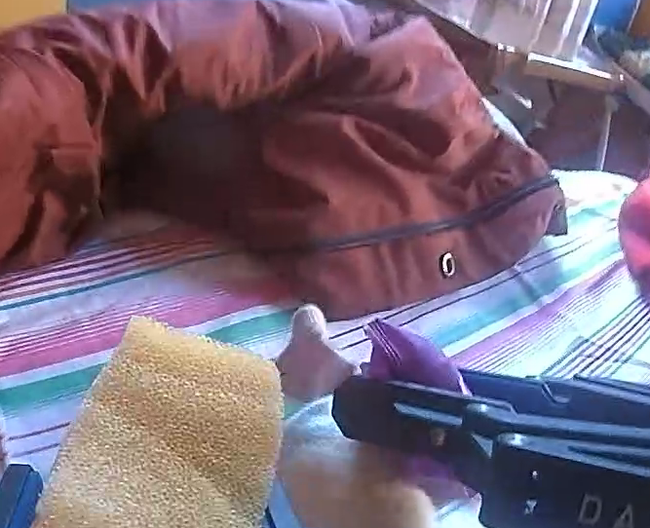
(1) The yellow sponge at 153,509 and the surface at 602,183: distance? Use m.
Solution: approx. 0.656 m
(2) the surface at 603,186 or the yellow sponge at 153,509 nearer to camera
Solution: the yellow sponge at 153,509
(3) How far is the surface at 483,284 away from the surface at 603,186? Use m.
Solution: approx. 0.330 m
